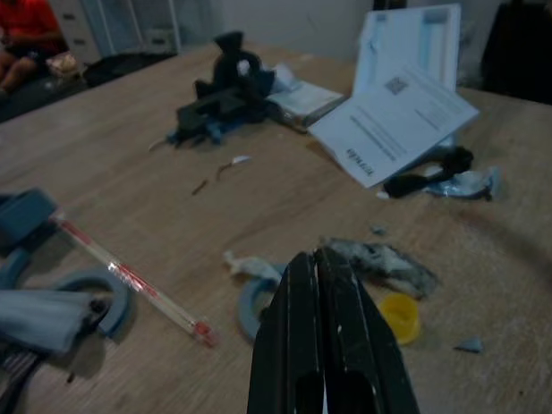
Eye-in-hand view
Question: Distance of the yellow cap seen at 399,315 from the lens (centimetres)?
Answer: 24.3 centimetres

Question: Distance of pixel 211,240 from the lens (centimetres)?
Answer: 31.5 centimetres

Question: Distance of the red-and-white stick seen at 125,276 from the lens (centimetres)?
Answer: 29.1 centimetres

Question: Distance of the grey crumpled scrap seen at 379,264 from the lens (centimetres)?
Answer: 26.1 centimetres

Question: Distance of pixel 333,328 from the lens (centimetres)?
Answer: 7.6 centimetres

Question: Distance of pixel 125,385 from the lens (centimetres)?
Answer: 22.3 centimetres

